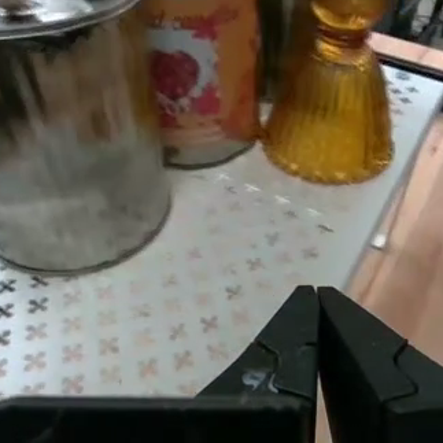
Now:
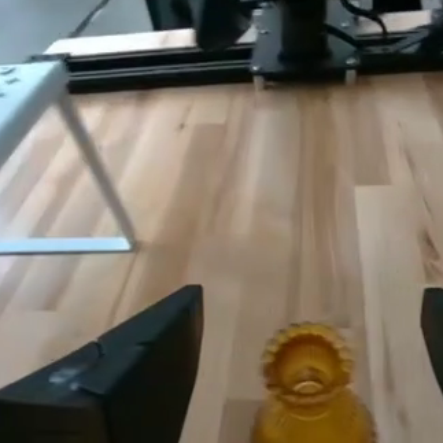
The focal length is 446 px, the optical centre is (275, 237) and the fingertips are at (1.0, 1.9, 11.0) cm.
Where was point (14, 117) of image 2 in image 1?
[424, 130]
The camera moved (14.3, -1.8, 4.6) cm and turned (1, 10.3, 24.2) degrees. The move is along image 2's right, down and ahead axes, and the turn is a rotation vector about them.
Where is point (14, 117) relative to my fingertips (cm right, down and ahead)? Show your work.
Match in image 1: (424, 130)
Lens distortion: small
With the camera's turn undone = (424, 130) rotated by (-1, -10.3, -24.2) degrees = (289, 108)
Parallax in x = 289 − 14 = 275 px
Pixels from centre = 289 − 275 = 14 px
Depth = (focal length × move right − pixels from centre × move ahead) / parallax = (446 × 14.3 − 14 × 4.6) / 275 = (6377.8 − 64.4) / 275 = 6313.4 / 275 = 23.0 cm
Right of the camera ≈ -13.7 cm
Down from the camera ≈ -6.3 cm
Offset = (right, down, depth) − fingertips = (-13.7, -6.3, 23.0) − (1.0, 1.9, 11.0) = (-14.7, -8.2, 12.0) cm
Is that point where the fingertips would close? no
